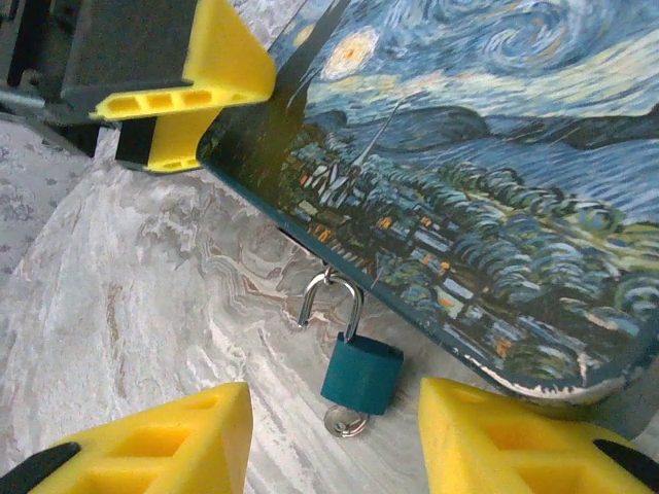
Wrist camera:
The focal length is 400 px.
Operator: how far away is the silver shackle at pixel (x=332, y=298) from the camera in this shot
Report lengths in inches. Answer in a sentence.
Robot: The distance between the lens and the silver shackle at pixel (x=332, y=298) is 7 inches.
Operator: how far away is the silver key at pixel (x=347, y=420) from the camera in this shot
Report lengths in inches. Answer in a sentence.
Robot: The distance between the lens and the silver key at pixel (x=347, y=420) is 6 inches.
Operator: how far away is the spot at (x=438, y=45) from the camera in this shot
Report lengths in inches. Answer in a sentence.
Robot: The distance between the lens and the spot at (x=438, y=45) is 4 inches.
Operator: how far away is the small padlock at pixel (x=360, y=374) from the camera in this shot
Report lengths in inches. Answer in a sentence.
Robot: The distance between the lens and the small padlock at pixel (x=360, y=374) is 5 inches.
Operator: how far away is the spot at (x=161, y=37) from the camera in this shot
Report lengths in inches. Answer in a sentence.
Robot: The distance between the lens and the spot at (x=161, y=37) is 4 inches.
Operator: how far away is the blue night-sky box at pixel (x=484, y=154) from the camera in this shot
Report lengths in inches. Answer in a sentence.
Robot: The distance between the lens and the blue night-sky box at pixel (x=484, y=154) is 3 inches.
